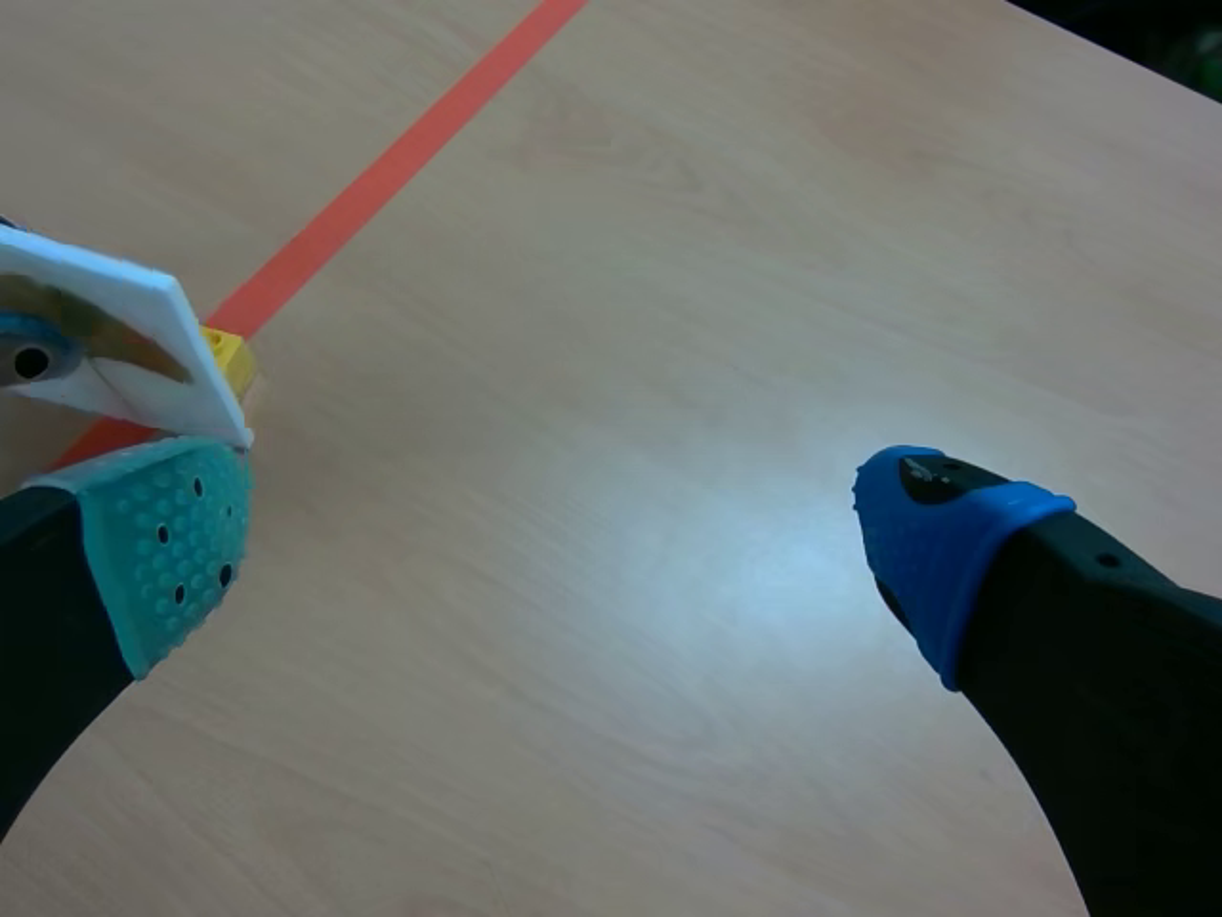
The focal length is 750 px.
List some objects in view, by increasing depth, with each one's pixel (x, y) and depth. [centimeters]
- yellow plastic block: [233, 358]; 28.6 cm
- red tape strip: [294, 264]; 33.2 cm

